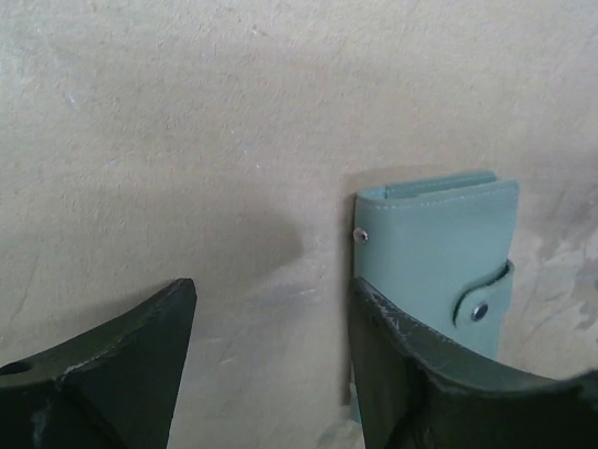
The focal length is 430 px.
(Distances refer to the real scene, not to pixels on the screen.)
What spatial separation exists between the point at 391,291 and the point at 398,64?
0.088 m

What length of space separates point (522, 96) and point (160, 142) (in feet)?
0.524

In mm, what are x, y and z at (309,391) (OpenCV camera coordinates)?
(5, 73, 188)

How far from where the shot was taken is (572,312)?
0.828ft

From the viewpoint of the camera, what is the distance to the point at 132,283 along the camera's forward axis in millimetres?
144

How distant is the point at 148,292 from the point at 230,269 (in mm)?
30

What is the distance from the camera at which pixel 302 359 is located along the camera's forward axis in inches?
7.15

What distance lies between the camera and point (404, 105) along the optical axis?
0.168 m

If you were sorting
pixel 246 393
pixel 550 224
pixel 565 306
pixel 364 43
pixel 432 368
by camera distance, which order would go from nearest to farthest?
pixel 432 368
pixel 364 43
pixel 246 393
pixel 550 224
pixel 565 306

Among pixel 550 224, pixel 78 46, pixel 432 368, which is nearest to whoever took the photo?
pixel 432 368

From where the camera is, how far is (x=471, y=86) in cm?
17.9

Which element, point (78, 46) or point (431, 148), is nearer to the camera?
point (78, 46)

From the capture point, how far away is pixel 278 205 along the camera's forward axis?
15.8cm

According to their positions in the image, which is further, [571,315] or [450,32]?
[571,315]

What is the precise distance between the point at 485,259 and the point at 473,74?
0.080 meters

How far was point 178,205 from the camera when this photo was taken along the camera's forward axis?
0.143 meters

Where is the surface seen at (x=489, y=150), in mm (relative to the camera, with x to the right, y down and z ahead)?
(86, -33, 193)

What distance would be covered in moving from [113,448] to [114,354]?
17 millimetres

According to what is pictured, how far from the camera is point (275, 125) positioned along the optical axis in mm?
149

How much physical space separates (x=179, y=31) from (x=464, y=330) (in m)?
0.165

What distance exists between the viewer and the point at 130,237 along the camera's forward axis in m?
0.140

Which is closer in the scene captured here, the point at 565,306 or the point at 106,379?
the point at 106,379

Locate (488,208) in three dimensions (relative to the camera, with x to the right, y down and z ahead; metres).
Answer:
(0.080, -0.007, 0.181)
